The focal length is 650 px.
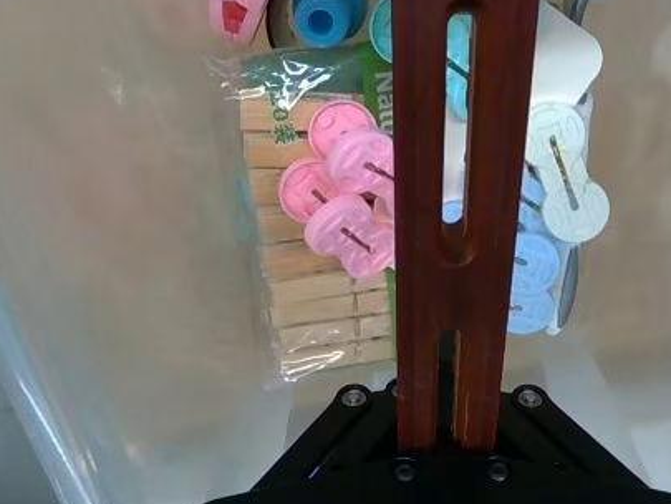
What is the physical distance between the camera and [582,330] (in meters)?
0.430

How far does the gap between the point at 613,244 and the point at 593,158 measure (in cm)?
6.2

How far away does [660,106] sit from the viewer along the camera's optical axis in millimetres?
351

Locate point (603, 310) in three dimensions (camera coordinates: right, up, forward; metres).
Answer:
(0.180, -0.039, 0.422)

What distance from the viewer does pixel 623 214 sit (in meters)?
0.386

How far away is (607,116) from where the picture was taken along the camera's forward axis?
0.356 m

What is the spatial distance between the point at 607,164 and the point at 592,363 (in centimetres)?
15.0

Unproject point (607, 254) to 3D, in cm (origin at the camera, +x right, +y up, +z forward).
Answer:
(17.2, -0.2, 40.0)

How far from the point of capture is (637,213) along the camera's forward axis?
15.16 inches

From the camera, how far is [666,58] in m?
0.338

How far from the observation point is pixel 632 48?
337 mm

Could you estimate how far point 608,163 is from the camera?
14.56 inches

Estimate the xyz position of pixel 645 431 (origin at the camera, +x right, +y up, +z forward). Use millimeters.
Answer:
(227, -132, 458)

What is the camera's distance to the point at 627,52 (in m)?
0.338

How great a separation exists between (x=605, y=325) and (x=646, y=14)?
20.2 cm

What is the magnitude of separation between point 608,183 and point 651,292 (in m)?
0.090
